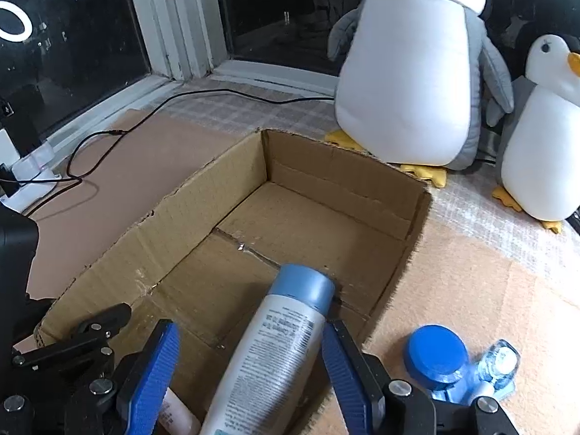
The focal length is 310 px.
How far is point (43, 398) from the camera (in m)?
0.108
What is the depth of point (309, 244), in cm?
25.6
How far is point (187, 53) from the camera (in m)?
0.506
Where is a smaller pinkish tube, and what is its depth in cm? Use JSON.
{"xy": [179, 421], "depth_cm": 15.4}
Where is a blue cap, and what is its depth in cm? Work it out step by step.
Location: (302, 288)
Edges: (277, 276), (331, 297)
Apparent size = √((331 − 277)² + (297 − 276)²) = 58 px
Actual size ≈ 4.0 cm
Depth = focal length × actual size ÷ apparent size = 310 × 4.0 ÷ 58 = 21.4 cm
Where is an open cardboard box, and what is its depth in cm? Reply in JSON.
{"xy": [349, 176], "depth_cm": 24.8}
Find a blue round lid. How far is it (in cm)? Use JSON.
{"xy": [438, 357], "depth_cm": 17.1}
